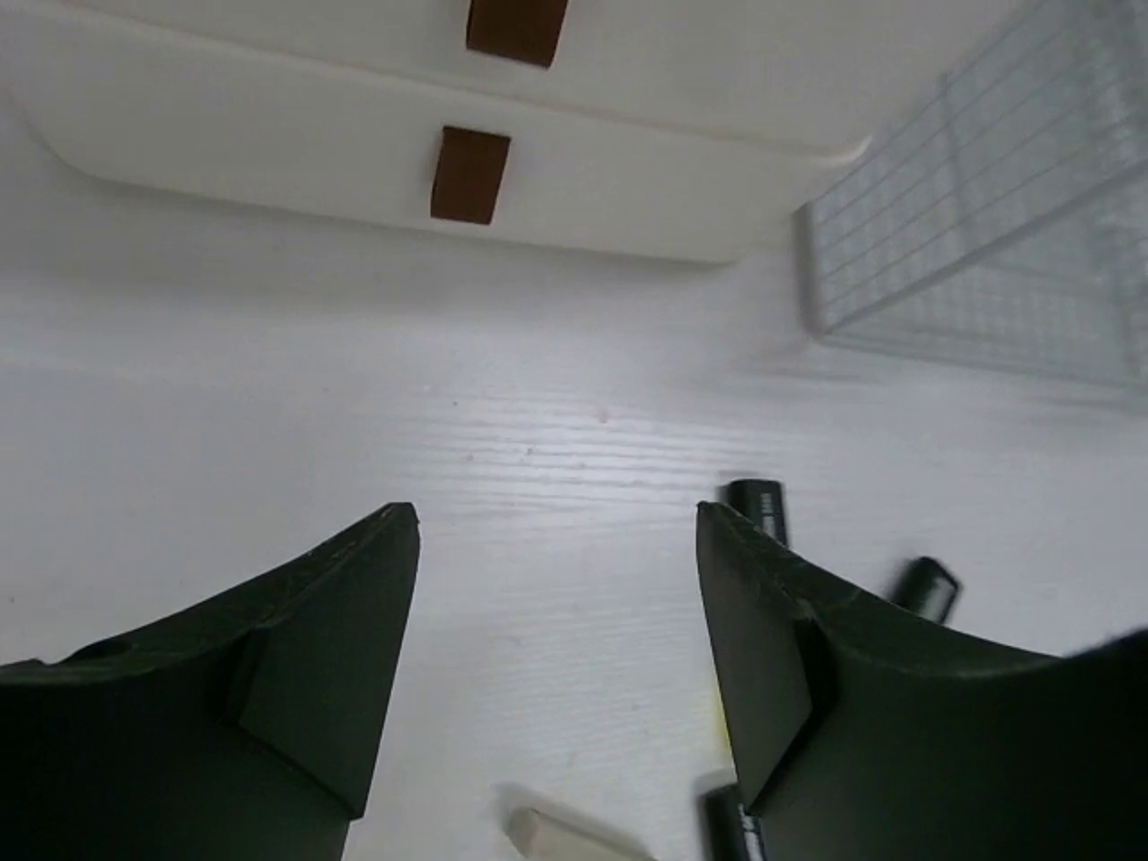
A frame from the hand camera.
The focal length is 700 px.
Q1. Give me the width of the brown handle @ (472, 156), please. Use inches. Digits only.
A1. 0.8

